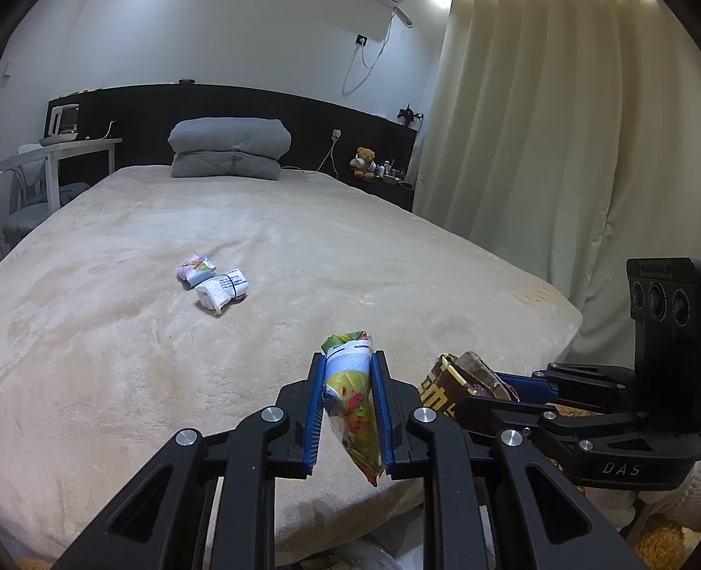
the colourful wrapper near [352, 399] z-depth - 10.2 cm
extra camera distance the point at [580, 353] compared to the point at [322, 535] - 82.8 cm
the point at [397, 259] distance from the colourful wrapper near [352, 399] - 53.7 cm
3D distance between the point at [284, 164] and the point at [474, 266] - 165.7 cm
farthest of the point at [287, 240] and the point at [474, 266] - The point at [474, 266]
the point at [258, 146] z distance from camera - 135.6 cm
